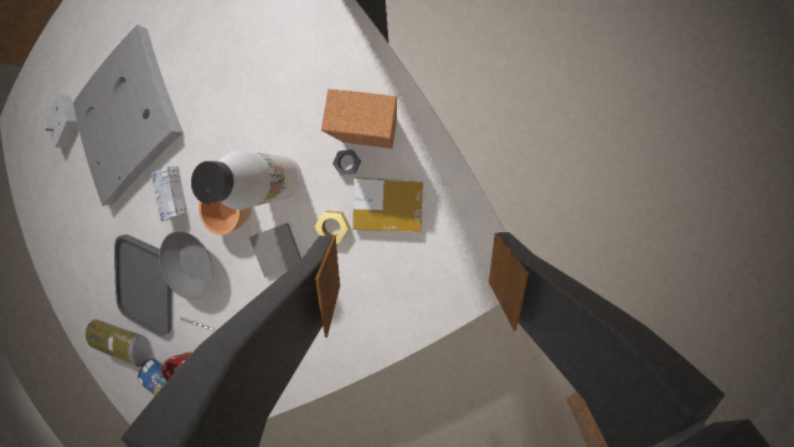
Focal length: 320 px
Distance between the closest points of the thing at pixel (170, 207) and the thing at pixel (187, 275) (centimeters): 1.8 cm
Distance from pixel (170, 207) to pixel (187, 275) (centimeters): 9.2 cm
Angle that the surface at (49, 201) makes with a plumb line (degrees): 90°
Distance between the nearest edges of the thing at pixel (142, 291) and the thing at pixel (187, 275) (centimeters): 1.5 cm
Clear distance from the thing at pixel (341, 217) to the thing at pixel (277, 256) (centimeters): 3.3 cm
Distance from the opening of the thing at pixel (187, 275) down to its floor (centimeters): 2.4 cm
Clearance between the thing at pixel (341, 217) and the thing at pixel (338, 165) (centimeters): 4.0 cm
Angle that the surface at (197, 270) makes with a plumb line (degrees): 90°
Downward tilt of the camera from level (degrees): 81°
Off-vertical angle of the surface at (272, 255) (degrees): 90°
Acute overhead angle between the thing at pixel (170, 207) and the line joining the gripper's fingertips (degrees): 79°
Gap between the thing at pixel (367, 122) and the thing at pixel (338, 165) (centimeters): 0.7 cm
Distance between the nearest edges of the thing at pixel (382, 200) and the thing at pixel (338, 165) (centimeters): 0.5 cm
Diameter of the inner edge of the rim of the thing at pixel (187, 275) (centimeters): 8.6 cm
